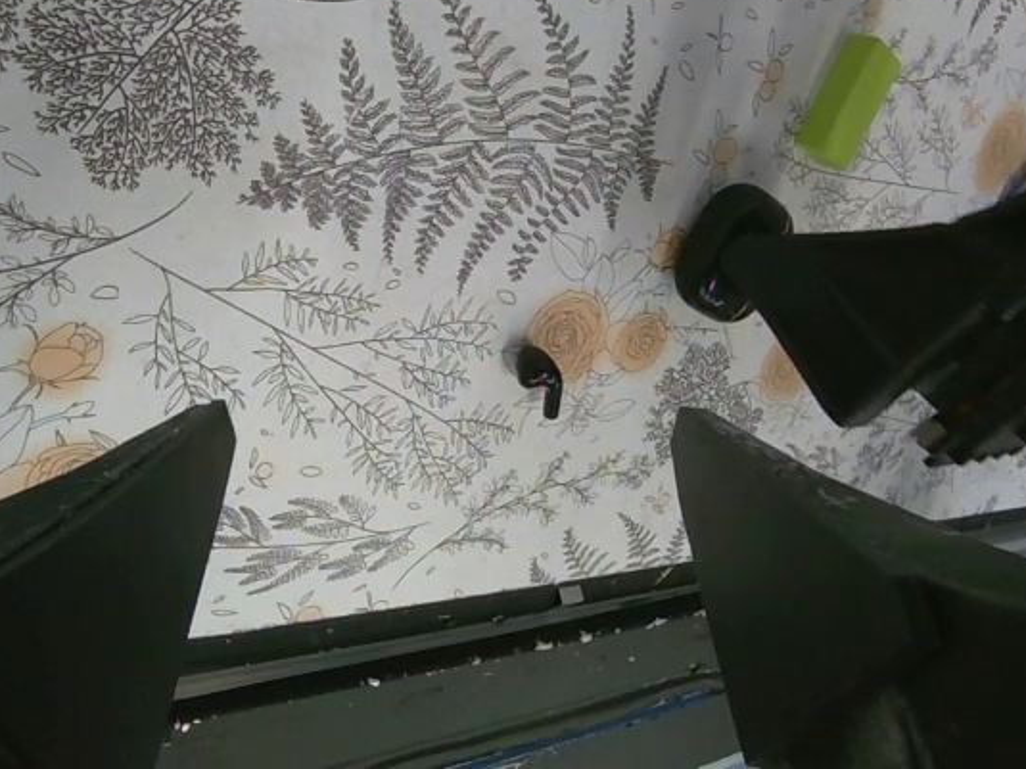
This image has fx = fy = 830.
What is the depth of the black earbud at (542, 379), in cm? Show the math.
True span ≈ 2.4 cm
Edges: (519, 349), (558, 401)
Span in the image = √((558 − 519)² + (401 − 349)²) = 65 px
Distance = focal length × true span / span in the image = 830 × 2.4 / 65 = 30.6 cm
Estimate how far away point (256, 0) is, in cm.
21.4
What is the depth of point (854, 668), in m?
0.08
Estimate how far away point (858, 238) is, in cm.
25.4
